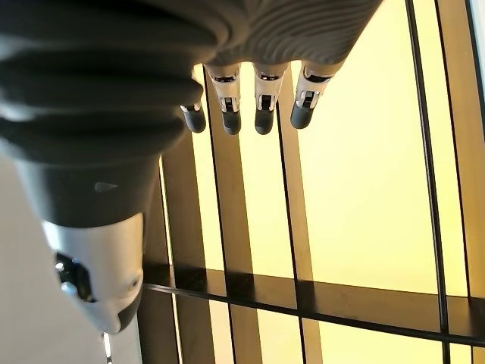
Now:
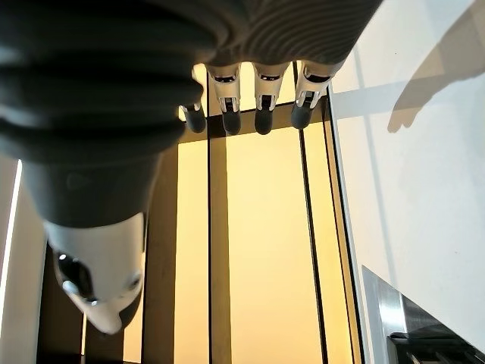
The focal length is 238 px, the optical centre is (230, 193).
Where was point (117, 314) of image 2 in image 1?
on the gripper
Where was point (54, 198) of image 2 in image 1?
on the gripper
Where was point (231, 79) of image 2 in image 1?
on the gripper
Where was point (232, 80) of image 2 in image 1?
on the gripper
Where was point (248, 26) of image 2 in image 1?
on the gripper
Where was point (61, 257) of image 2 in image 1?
on the gripper
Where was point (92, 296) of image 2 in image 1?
on the gripper
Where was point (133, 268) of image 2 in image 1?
on the gripper
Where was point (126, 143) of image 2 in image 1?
on the gripper
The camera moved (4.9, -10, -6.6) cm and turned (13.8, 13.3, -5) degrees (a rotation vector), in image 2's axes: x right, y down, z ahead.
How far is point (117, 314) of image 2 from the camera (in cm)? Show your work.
Match in image 1: it moves with the camera, so can't triangulate
Estimated depth ≈ 8.4 cm
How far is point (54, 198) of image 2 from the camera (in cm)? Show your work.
Match in image 1: it moves with the camera, so can't triangulate
Estimated depth ≈ 5.9 cm
